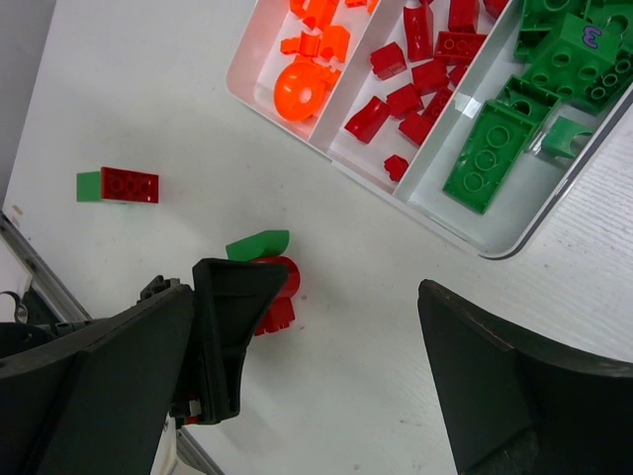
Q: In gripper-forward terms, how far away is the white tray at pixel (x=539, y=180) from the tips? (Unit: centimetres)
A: 10.2 centimeters
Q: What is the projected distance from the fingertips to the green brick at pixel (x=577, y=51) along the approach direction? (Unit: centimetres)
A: 12.0 centimeters
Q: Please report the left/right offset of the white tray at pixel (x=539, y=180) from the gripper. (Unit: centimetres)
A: Right 14.4 centimeters
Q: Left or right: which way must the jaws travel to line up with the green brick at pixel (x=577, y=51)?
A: Right
